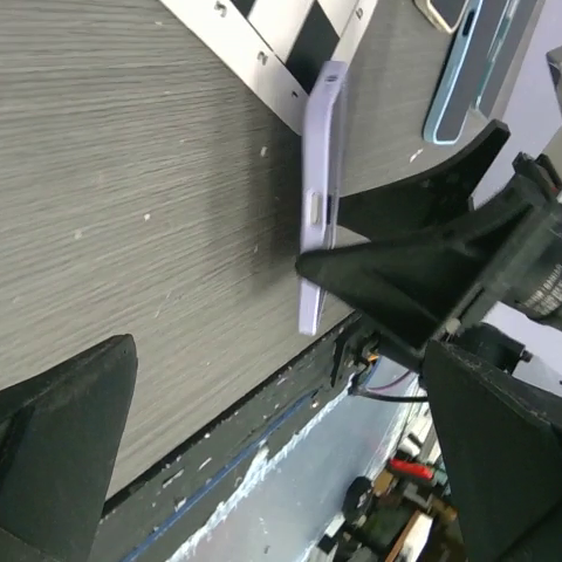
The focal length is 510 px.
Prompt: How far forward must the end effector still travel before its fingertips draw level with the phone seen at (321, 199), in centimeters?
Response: Around 11.7cm

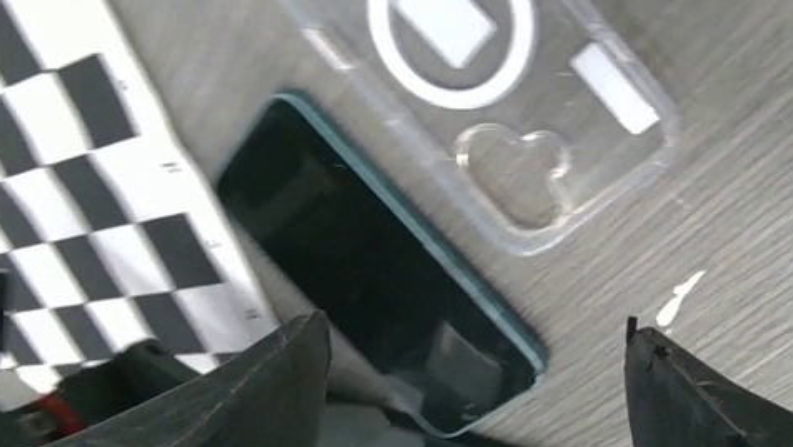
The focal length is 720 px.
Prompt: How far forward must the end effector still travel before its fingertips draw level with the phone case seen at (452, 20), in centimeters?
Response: Around 12.0cm

